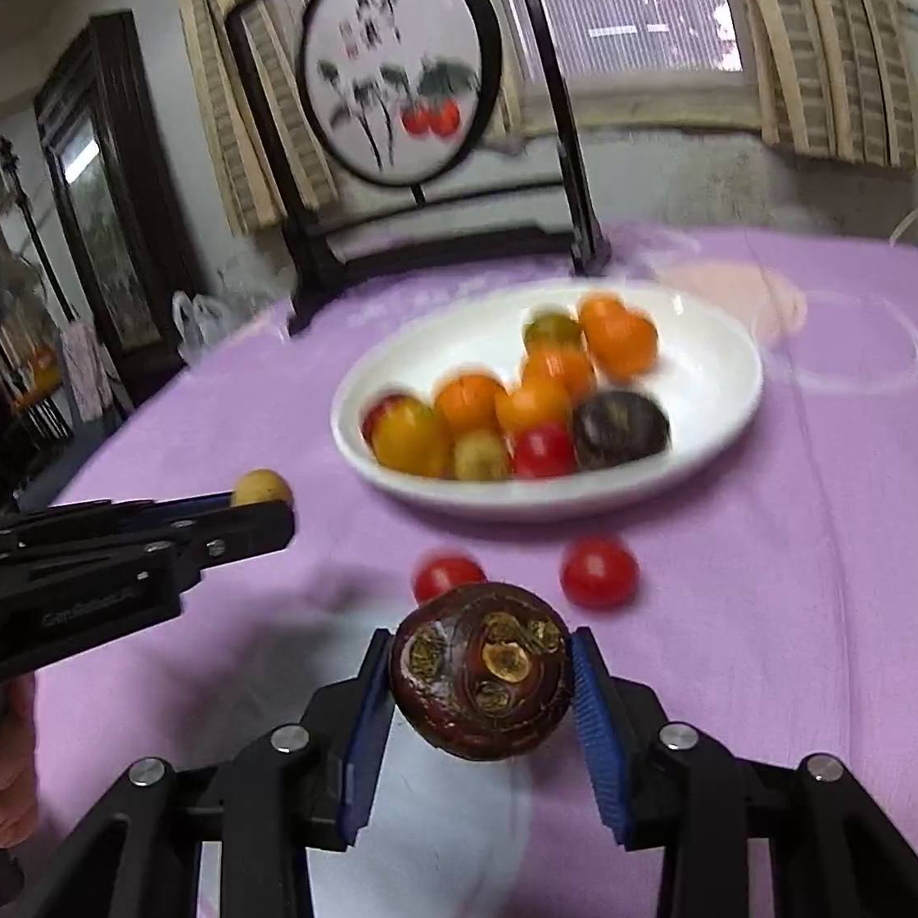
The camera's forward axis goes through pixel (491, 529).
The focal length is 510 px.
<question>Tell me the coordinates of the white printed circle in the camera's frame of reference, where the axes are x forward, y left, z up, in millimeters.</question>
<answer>(135, 25, -114)</answer>
